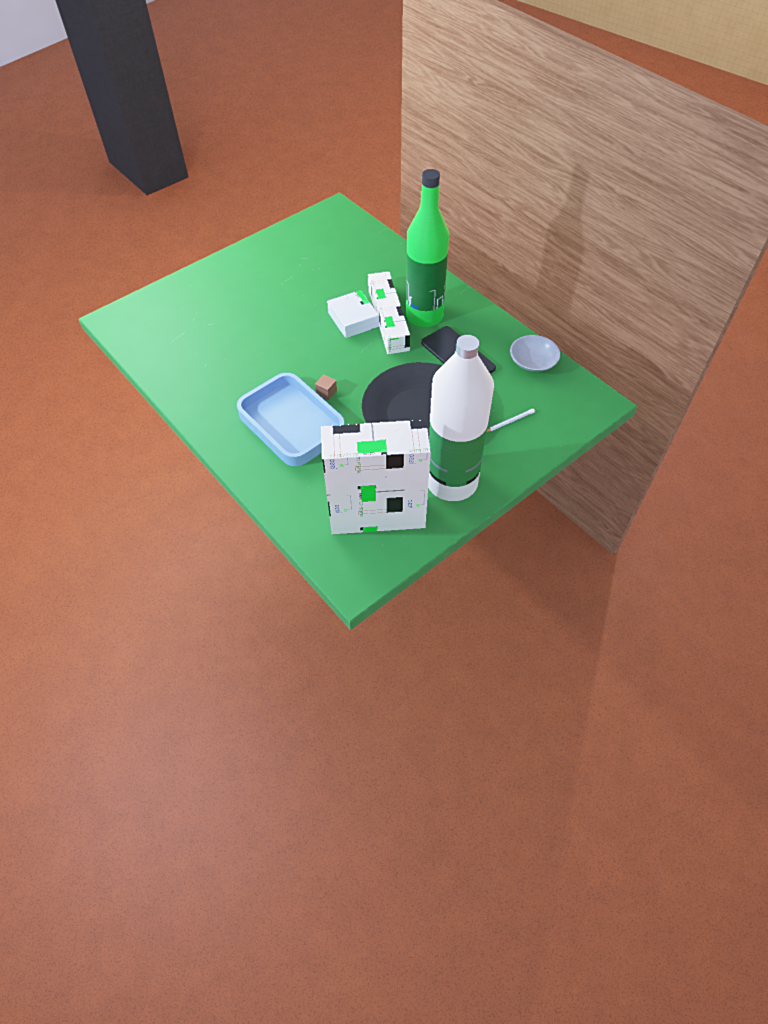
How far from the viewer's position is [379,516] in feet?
3.802

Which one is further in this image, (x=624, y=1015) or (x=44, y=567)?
(x=44, y=567)

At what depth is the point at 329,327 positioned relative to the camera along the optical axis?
1.466m

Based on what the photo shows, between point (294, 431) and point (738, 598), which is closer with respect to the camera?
point (294, 431)

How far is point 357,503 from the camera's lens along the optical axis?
1.125m

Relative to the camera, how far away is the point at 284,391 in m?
1.366

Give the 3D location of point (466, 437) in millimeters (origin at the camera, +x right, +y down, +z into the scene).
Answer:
(122, -111, 1091)

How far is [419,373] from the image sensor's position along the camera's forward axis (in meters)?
1.372

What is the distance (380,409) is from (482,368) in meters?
0.339

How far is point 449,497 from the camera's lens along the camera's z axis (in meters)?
1.219

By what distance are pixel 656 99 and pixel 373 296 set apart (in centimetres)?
59.3

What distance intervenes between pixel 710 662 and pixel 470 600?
0.614 meters

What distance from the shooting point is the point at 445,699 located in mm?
1792

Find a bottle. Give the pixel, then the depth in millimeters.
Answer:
(459,422), 1063 millimeters

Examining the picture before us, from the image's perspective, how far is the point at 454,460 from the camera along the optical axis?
1.137 meters

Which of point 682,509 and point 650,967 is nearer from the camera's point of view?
point 650,967

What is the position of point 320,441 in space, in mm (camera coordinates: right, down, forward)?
(-109, -121, 1267)

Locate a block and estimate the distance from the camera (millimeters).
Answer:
[326,387], 1336 millimeters

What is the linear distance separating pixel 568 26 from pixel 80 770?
4.087 m
